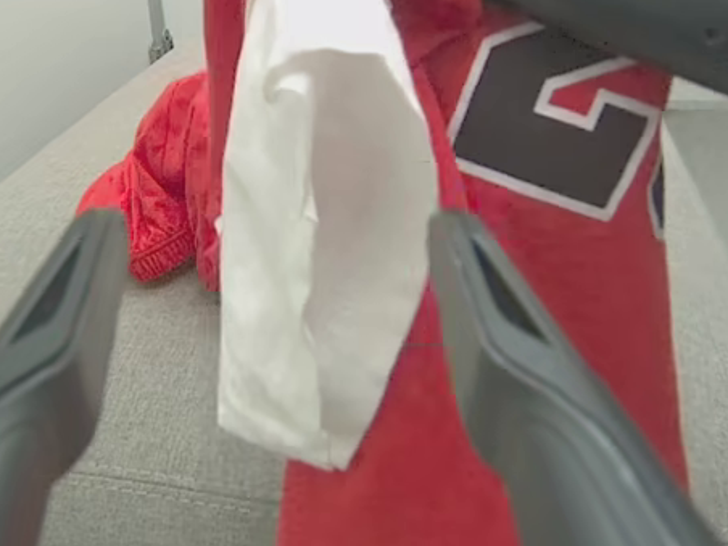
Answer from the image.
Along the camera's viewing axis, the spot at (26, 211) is 52.2 centimeters out.
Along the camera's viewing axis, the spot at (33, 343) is 8.1 centimeters out.
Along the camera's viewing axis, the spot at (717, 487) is 33.6 centimeters out.
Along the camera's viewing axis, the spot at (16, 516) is 7.2 centimeters out.
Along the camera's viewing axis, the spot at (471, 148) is 18.1 centimeters out.
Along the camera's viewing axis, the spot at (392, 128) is 13.9 centimeters out.
